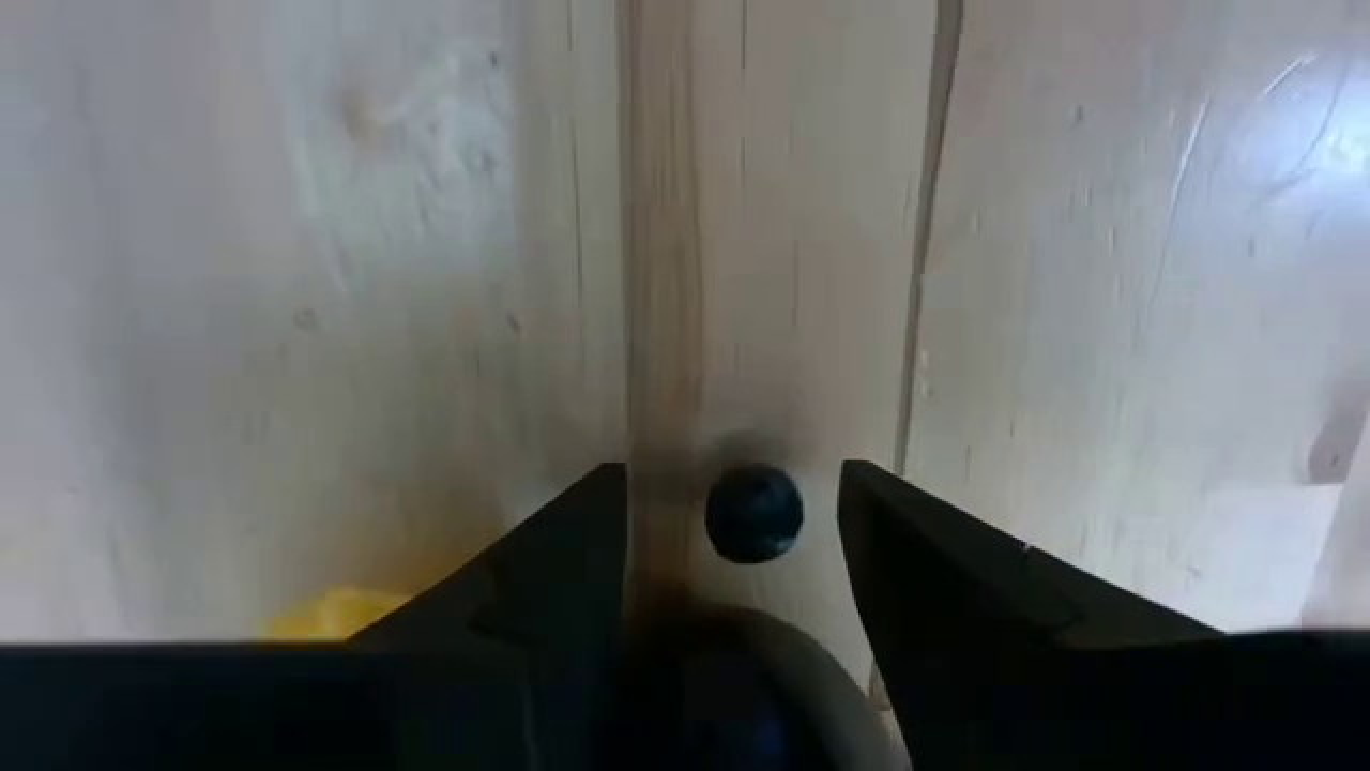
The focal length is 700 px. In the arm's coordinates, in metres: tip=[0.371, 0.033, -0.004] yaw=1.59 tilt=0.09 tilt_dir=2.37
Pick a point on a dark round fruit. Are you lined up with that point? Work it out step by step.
Dark round fruit: pixel (754, 510)
Spot straight below the gripper: (747, 501)
Error right in the picture ~ 0.001 m
Error up in the picture ~ -0.001 m
Picture right, in the arm's axes = (cos(yaw), sin(yaw)) = (cos(1.59), sin(1.59)) = (-0.019, 1.000)
Picture up, in the arm's axes = (-sin(yaw), cos(yaw)) = (-1.000, -0.019)
Move = error right * picture right + error up * picture up = 0.001 * (-0.019, 1.000) + (-0.001) * (-1.000, -0.019) = (0.001, 0.001) m
Target = tip + move = (0.371, 0.033) + (0.001, 0.001) = (0.372, 0.034) m
Length of the move = sqrt(0.001**2 + 0.001**2) = 0.001 m
Lined up (within 0.02 m)? 0.001 < 0.02, so yes
